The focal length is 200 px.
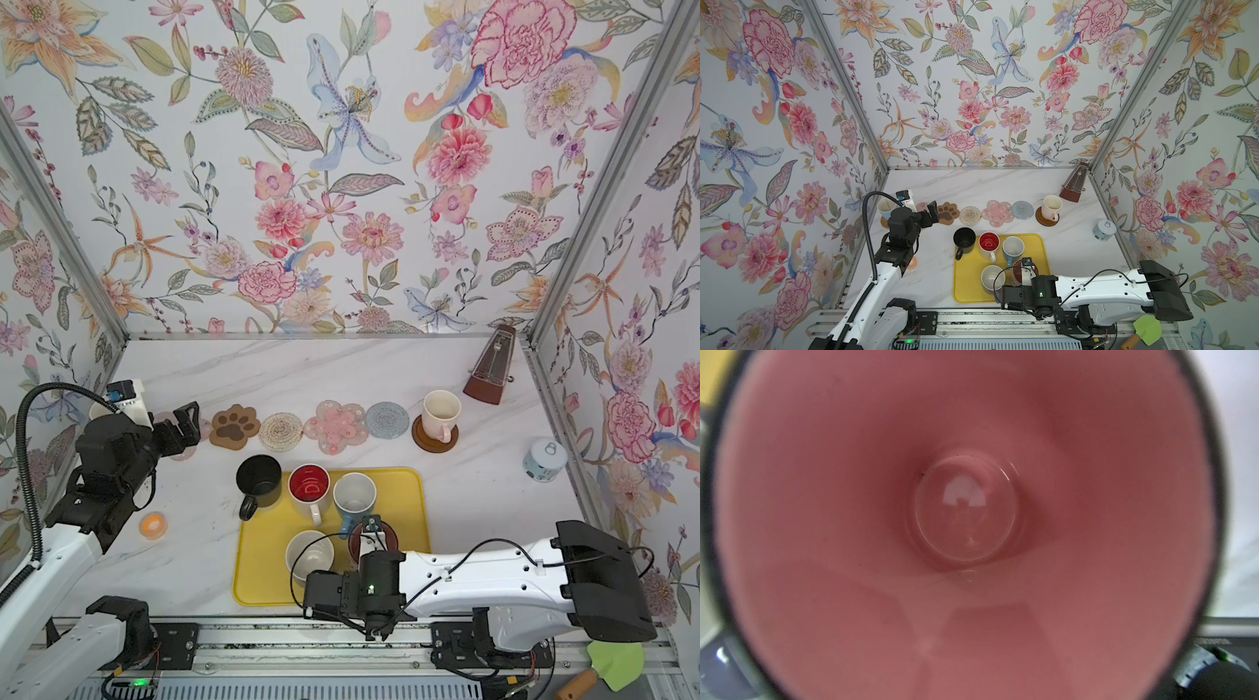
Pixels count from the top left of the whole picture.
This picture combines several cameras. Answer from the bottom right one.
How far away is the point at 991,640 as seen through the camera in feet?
0.245

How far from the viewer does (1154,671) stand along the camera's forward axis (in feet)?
0.145

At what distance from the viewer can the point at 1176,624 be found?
0.045 meters

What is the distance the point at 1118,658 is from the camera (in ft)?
0.160

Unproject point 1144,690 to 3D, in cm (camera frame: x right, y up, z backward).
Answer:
(3.9, -3.7, -4.4)

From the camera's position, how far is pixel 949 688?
5.7 cm

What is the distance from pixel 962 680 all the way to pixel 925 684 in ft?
0.037

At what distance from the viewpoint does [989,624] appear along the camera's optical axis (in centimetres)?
7.6

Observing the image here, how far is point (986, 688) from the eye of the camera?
5.6 cm

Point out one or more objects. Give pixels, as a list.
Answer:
- pink cup (972, 501)

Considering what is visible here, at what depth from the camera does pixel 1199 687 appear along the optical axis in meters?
0.147

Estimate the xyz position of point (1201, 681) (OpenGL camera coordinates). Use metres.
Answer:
(0.173, -0.116, -0.147)

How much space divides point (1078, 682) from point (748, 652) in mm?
77
